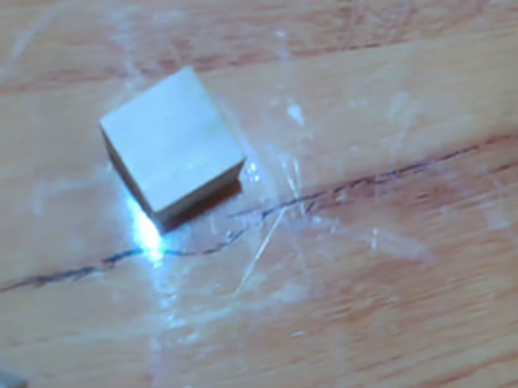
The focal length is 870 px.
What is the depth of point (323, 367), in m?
0.265
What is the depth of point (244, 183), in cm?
26.6
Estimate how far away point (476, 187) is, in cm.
26.6
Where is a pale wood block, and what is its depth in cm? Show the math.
Location: (173, 146)
Edges: (124, 178), (221, 117)
Apparent size = √((221 − 124)² + (178 − 117)²) = 115 px
Real size ≈ 3.1 cm
Distance = focal length × real size / apparent size = 870 × 3.1 / 115 = 23.5 cm
